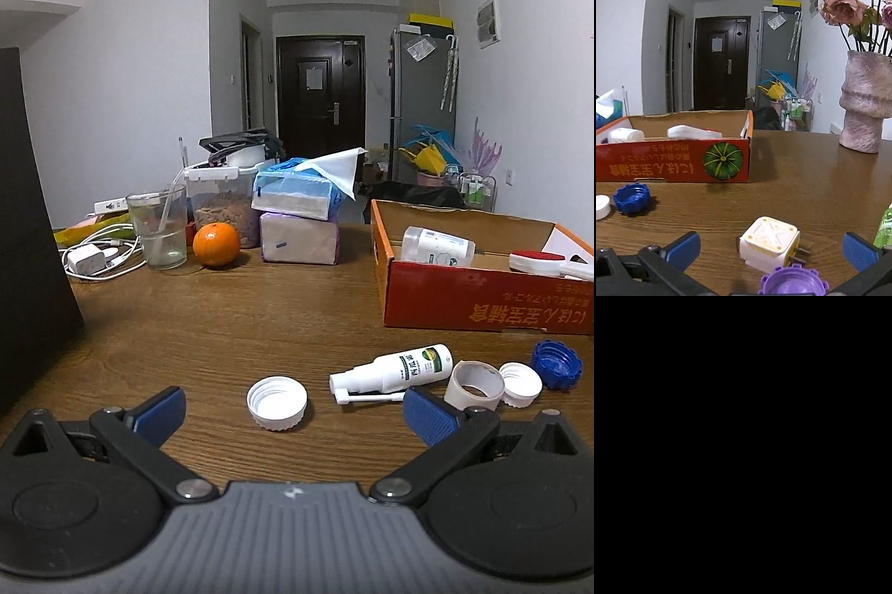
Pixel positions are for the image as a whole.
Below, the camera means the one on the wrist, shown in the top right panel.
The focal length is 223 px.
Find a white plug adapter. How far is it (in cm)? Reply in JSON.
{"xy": [769, 243], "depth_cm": 18.1}
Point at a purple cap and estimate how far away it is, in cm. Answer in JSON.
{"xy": [791, 285], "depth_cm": 15.4}
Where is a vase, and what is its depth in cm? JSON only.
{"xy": [864, 106], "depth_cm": 43.7}
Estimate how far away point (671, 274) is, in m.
0.067
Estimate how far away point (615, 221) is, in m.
0.225
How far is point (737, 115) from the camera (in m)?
0.494
